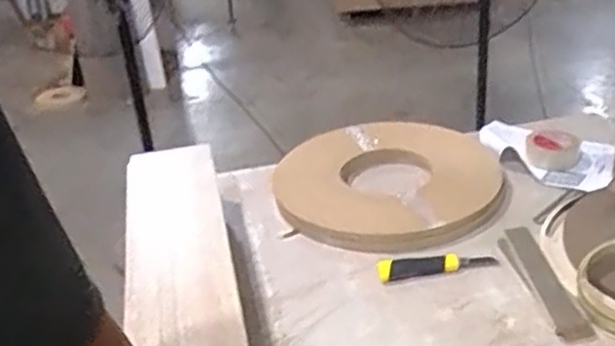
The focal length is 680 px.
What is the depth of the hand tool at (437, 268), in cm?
104.8
